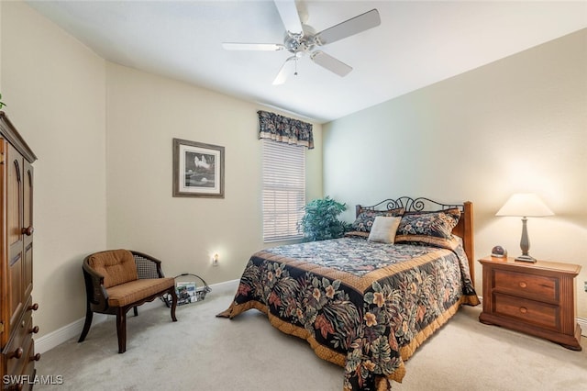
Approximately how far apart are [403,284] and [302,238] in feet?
9.54

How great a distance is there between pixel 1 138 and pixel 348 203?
13.8 ft

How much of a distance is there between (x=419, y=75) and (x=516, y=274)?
8.13 feet

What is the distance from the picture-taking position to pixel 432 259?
7.97 feet

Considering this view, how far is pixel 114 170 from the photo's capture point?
2857 millimetres

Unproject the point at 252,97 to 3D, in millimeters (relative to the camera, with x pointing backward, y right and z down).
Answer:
(-3859, -625, -1496)

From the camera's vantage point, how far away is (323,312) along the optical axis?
192 cm

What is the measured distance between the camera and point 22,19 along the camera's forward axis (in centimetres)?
205

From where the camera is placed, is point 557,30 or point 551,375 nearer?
point 551,375

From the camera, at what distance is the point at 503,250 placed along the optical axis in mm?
2615

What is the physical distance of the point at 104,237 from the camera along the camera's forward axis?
2.77 metres

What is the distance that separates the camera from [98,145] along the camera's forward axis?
8.95 ft

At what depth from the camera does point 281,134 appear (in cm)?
437

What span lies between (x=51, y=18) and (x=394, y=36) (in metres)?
3.11

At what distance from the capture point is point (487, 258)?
2.71 metres

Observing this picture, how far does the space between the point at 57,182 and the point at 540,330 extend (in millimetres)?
4538

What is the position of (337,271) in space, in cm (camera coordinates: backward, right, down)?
(-204, 36, 61)

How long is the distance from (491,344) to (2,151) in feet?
11.2

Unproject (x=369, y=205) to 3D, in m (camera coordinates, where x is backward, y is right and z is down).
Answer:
(-4.25, 1.28, 0.16)

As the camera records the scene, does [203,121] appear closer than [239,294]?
No

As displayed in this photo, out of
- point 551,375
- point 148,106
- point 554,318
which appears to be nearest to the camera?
point 551,375

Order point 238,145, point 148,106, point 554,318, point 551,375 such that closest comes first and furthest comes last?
point 551,375 → point 554,318 → point 148,106 → point 238,145

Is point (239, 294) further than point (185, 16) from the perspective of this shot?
Yes
